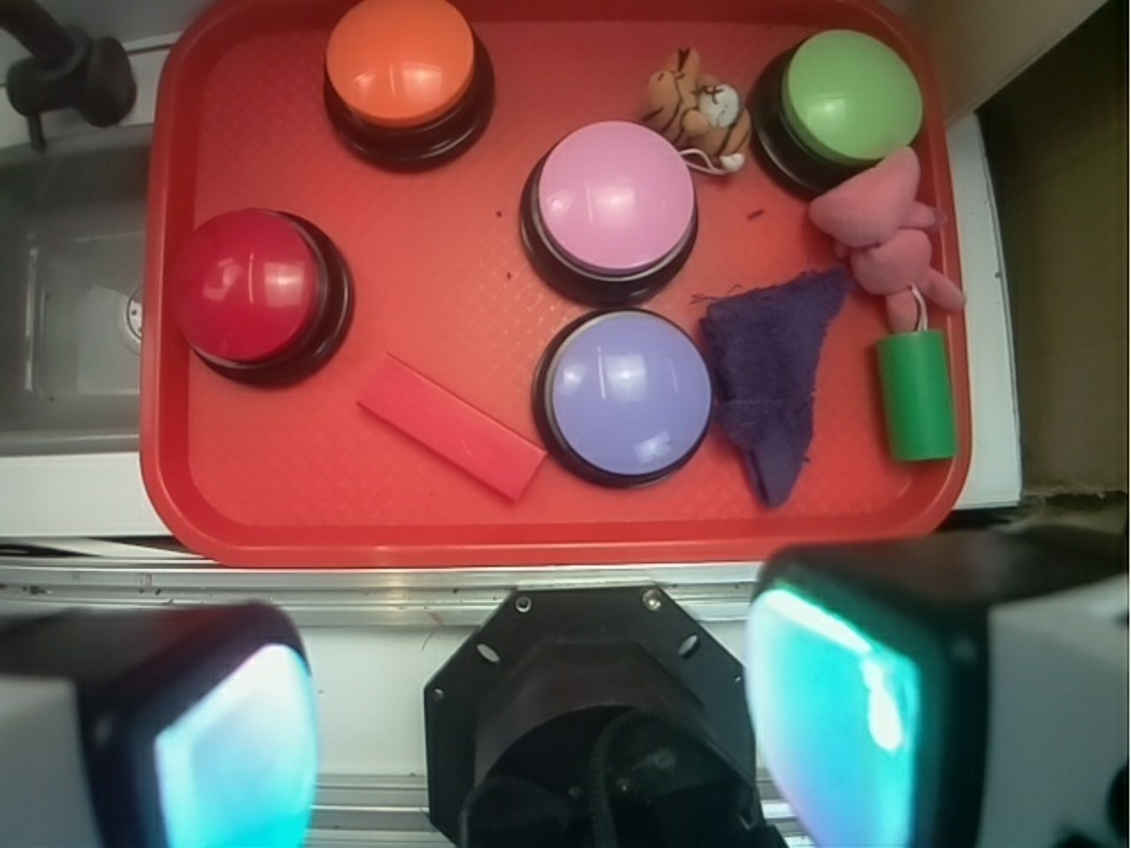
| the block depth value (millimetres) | 275 |
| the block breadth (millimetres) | 27 |
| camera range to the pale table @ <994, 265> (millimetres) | 291 |
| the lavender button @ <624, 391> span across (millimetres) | 76 |
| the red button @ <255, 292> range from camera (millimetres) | 255 |
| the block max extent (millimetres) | 90 |
